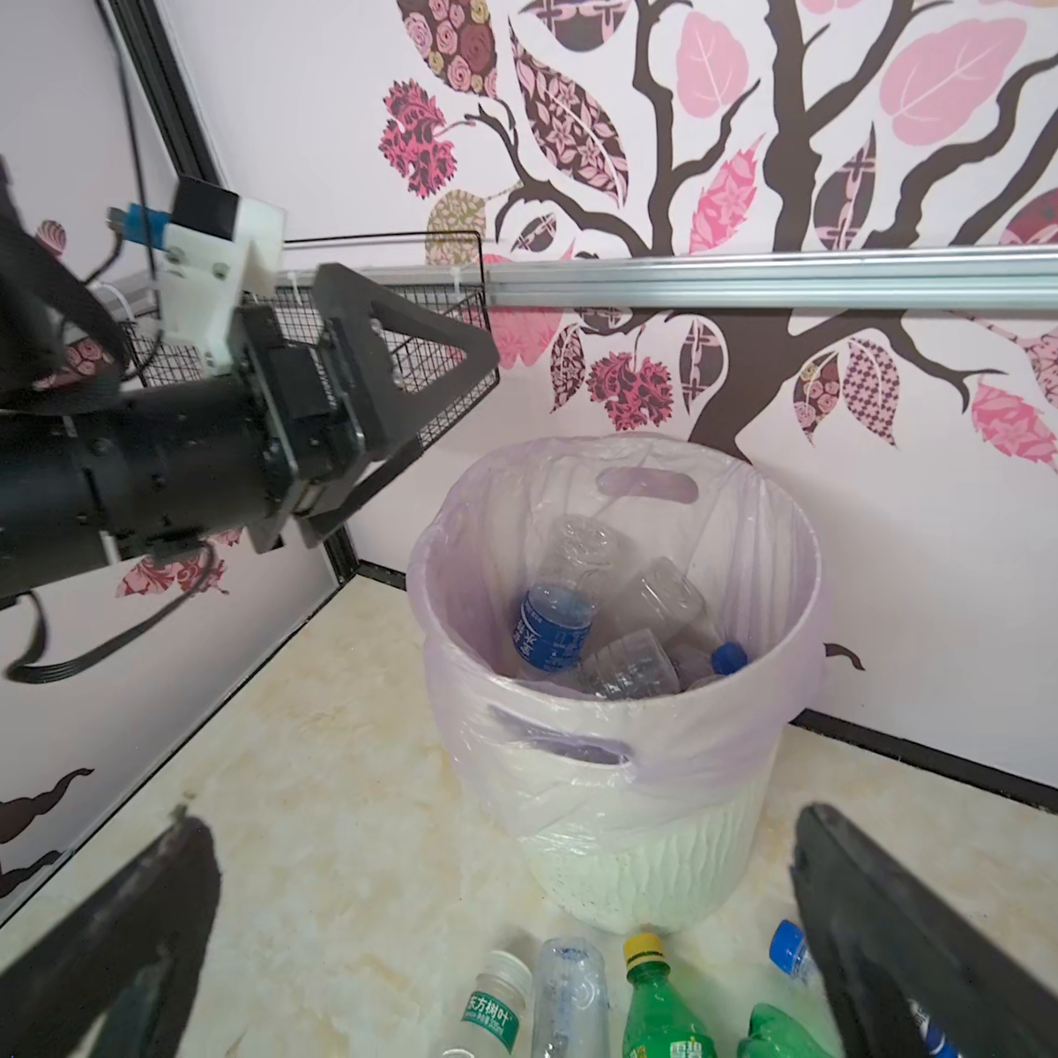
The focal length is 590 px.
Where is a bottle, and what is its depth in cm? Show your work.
Pixel: (570, 1004)
Edges: (535, 997), (607, 997)
Size in the image = 607 - 535 = 72 px
Physical size ≈ 5.6 cm
Distance from the camera = focal length * physical size / size in the image = 590 * 5.6 / 72 = 45.9 cm
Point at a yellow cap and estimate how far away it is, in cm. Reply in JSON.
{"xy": [642, 949], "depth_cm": 44.1}
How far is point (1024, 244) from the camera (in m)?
0.35
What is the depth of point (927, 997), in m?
0.07
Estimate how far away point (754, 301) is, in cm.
42.2
